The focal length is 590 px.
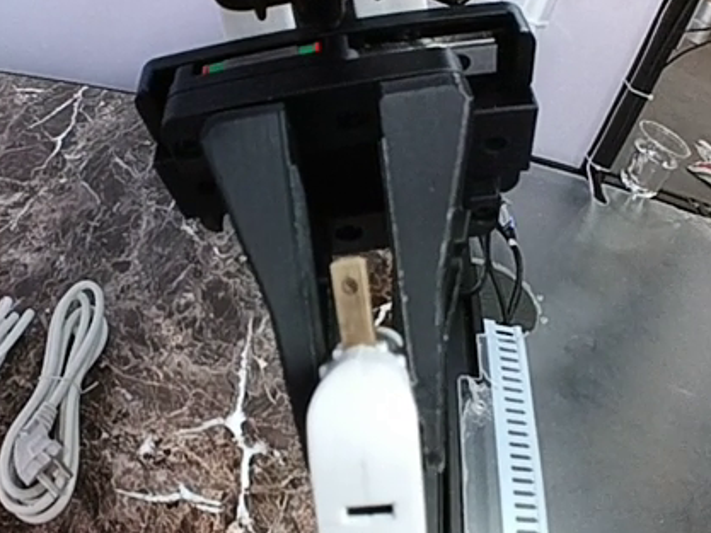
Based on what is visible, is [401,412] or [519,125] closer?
[401,412]

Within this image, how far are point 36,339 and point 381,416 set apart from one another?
0.409 meters

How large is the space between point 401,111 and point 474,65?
0.103ft

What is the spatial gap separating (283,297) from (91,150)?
1.835ft

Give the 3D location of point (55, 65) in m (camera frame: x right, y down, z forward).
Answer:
(-0.439, -0.294, 0.746)

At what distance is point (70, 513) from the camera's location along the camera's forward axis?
12.70 inches

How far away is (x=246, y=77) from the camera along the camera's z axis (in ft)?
0.425

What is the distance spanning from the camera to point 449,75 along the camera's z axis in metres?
0.121

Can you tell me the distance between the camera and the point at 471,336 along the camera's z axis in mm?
517

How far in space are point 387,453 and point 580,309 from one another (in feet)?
1.802

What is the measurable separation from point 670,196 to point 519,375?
0.525m

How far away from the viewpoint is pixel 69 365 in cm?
37.4

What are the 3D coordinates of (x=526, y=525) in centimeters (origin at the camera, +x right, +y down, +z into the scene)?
(12.6, 19.1, 39.1)

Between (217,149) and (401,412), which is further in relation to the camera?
(217,149)

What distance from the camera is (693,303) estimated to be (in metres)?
0.643

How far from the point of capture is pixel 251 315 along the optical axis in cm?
47.9

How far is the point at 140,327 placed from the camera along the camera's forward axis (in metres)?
0.442

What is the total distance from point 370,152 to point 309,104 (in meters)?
0.031

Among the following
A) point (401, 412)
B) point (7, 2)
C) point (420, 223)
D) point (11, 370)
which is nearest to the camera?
point (401, 412)

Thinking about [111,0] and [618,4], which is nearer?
[618,4]

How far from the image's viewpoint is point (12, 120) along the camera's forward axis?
1.943ft

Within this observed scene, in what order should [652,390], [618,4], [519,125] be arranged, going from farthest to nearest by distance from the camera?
[618,4], [652,390], [519,125]

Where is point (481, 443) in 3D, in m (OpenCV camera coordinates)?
(0.099, 0.138, 0.437)
